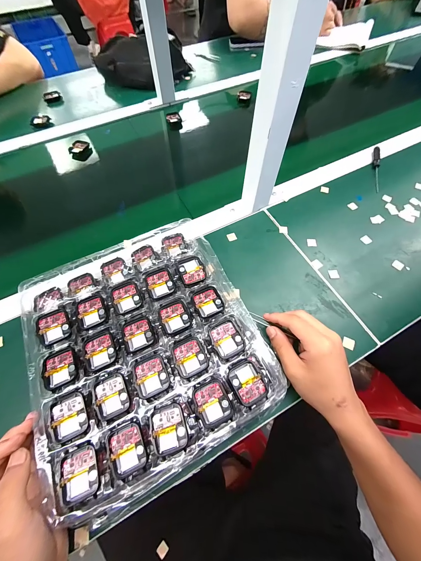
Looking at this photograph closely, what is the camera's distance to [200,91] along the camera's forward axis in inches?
24.45

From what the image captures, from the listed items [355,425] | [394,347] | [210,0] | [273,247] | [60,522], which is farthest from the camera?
[210,0]

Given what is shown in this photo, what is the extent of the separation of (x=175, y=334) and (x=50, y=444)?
0.545 feet

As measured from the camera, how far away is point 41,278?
0.32m

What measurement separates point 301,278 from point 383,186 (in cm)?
29.9

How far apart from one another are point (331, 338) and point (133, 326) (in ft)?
0.80

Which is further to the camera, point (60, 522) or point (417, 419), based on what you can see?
point (417, 419)

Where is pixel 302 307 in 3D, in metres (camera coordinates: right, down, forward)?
(0.145, 0.043, 0.351)

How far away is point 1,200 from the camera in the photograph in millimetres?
860

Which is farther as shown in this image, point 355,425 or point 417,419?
point 417,419

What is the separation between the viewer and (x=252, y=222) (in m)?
0.43

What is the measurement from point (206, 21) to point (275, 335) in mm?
1305

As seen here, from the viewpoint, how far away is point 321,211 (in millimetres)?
443

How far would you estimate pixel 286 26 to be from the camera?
22.0 centimetres

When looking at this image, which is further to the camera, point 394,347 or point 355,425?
point 394,347

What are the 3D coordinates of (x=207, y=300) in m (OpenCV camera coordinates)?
(-0.004, 0.028, 0.307)

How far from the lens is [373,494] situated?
0.26 meters

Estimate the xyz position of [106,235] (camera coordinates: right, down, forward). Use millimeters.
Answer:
(-211, -91, 454)

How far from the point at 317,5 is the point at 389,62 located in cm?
136.2

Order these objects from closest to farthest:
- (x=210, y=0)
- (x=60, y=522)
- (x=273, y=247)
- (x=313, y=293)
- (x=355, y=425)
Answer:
(x=60, y=522)
(x=355, y=425)
(x=313, y=293)
(x=273, y=247)
(x=210, y=0)

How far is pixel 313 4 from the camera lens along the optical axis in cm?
20.9

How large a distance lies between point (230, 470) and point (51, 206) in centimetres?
125.6

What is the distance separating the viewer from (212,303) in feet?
1.00
